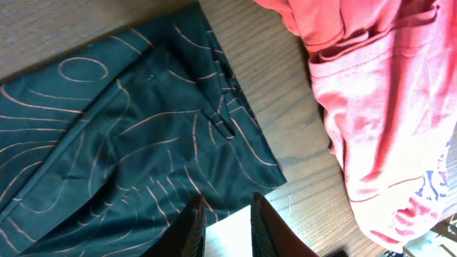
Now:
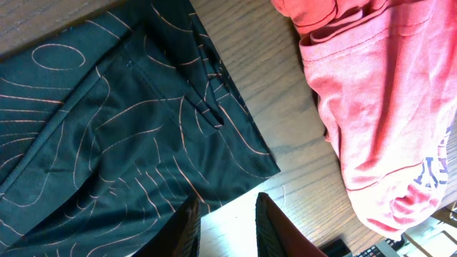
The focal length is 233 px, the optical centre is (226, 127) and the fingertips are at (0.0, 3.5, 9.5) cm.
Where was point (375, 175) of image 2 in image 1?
[378, 188]
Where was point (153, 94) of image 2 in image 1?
[171, 107]
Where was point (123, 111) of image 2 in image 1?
[141, 121]
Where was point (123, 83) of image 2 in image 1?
[143, 95]
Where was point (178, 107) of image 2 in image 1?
[193, 119]
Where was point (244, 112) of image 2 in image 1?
[254, 124]
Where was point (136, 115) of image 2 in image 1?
[154, 125]
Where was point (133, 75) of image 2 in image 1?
[153, 88]
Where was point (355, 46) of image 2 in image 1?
[361, 65]
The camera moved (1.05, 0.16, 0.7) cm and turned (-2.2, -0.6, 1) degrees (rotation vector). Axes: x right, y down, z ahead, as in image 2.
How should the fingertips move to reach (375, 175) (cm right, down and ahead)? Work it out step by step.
In image 1: (378, 188)
Lens distortion: small
With the camera's turn undone = (378, 188) rotated by (2.2, 0.6, -1) degrees = (381, 176)
Shift in x = 381 − 375 = 6 px, too small to triangulate
Estimated depth ≈ 23.0 cm
Right of the camera ≈ 15.0 cm
Down from the camera ≈ 4.9 cm
From the fingertips = (right, down, depth) − fingertips = (15.0, 4.9, 23.0) − (0.0, 3.5, 9.5) = (15.0, 1.4, 13.5) cm
Between the fingers? no
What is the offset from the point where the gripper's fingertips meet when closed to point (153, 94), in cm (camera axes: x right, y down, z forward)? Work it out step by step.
In image 1: (171, 107)
Lens distortion: small
With the camera's turn undone = (171, 107) rotated by (2.2, 0.6, -1) degrees = (173, 99)
Shift in x = 173 − 153 = 20 px
Pixels from centre = 173 − 226 = -53 px
Depth = (focal length × move right − pixels from centre × move ahead) ÷ shift = (233 × 1.05 − (-53) × 0.7) ÷ 20 = (244.65 − (-37.1)) ÷ 20 = 281.75 ÷ 20 = 14.1 cm
Right of the camera = (x − centre x) × depth ÷ focal length = (153 − 226) × 14.1 ÷ 233 = -4.4 cm
Down from the camera = (y − centre y) × depth ÷ focal length = (94 − 127) × 14.1 ÷ 233 = -2.0 cm
From the fingertips = (right, down, depth) − fingertips = (-4.4, -2.0, 14.1) − (0.0, 3.5, 9.5) = (-4.4, -5.5, 4.6) cm
Between the fingers? no
